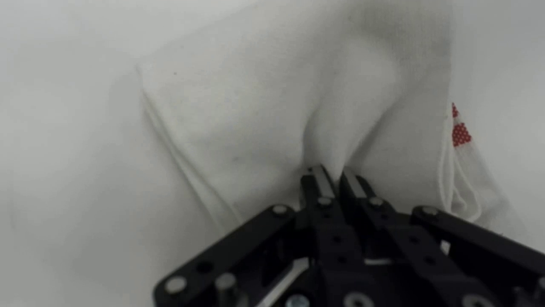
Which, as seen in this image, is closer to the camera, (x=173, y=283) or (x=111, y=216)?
(x=173, y=283)

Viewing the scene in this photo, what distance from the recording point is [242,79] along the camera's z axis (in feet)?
0.529

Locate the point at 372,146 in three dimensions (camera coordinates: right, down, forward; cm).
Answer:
(5.0, -0.4, 15.9)

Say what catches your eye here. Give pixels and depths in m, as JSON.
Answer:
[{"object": "table", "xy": [64, 178], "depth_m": 0.182}, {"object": "towel", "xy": [238, 111], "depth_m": 0.163}]

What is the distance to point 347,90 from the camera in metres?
0.155

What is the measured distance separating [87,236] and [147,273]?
41mm

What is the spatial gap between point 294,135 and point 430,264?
0.092 metres

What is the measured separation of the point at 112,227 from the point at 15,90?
95 mm

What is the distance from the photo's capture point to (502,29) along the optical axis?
0.174m

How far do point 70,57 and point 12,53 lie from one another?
0.032 m

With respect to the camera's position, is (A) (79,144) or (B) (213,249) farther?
(A) (79,144)

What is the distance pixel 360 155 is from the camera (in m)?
0.161

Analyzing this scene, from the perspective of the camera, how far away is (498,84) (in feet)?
0.576

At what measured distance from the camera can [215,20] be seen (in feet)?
0.578

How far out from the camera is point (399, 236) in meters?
0.100

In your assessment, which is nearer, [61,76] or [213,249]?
[213,249]

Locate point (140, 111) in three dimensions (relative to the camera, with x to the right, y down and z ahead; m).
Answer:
(-0.077, -0.025, 0.179)

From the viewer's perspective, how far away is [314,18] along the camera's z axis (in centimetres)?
15.3
